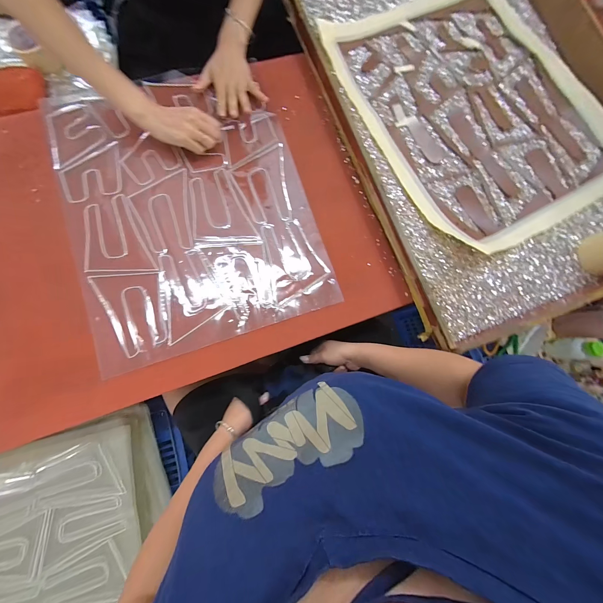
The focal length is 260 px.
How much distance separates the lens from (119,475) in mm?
578

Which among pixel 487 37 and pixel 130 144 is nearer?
pixel 130 144

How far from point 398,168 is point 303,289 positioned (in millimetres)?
324

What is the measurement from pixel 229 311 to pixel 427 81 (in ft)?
2.208

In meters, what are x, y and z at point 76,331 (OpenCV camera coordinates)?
(-0.391, 0.052, 0.458)

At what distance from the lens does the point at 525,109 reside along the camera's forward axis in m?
0.598

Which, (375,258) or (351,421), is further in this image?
(375,258)

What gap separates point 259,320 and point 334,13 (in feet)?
2.335

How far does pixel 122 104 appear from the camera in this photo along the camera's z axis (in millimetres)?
459

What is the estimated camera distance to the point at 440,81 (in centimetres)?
59.3

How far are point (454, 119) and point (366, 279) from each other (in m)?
0.424

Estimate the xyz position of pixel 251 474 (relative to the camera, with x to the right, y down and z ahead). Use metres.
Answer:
(-0.046, 0.157, 0.241)

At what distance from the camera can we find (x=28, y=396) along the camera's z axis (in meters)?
0.416

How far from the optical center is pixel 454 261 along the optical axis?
51.9 cm

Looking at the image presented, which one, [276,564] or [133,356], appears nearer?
[276,564]

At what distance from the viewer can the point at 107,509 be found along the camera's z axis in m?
0.566

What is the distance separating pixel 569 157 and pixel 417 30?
446mm

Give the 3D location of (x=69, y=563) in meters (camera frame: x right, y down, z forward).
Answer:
(-0.476, 0.535, 0.540)

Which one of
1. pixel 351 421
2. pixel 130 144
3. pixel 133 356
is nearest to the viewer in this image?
pixel 351 421

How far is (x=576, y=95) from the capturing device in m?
0.600

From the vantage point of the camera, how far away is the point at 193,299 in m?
0.480

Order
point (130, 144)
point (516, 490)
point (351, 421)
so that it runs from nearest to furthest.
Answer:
point (516, 490)
point (351, 421)
point (130, 144)

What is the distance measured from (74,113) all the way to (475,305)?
0.861m
